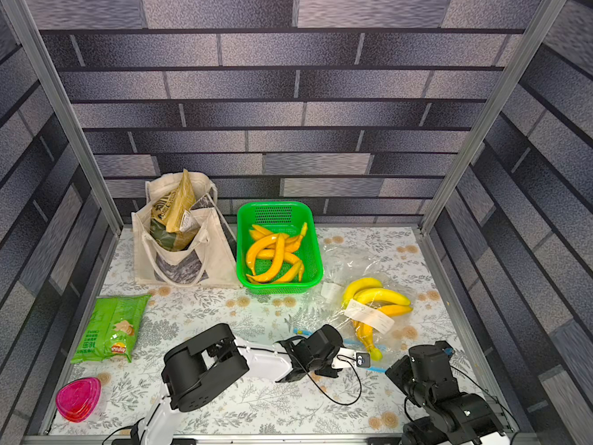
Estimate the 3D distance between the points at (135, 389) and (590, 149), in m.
1.161
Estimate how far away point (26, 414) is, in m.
0.787
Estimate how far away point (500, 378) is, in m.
0.904
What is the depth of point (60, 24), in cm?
76.6
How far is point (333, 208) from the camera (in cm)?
122.8
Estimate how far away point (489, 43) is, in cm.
80.4
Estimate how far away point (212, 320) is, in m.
0.992
